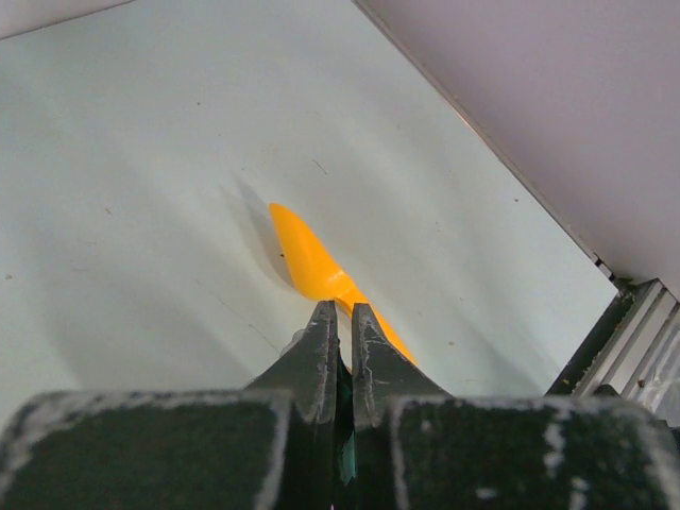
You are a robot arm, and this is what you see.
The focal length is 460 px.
Question: depth of the spot at (x=440, y=34)
(Unit: millimetres) Digits only.
Answer: 711

Question: Can you tell me which is farther away, the spot at (x=353, y=248) or the spot at (x=97, y=225)?
Answer: spot at (x=353, y=248)

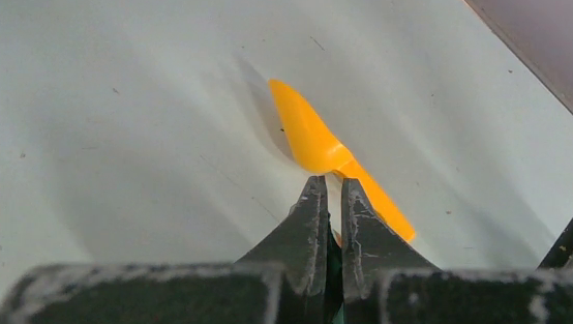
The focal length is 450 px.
Question: depth of the spot at (x=159, y=61)
(Unit: millimetres) Digits only.
Answer: 516

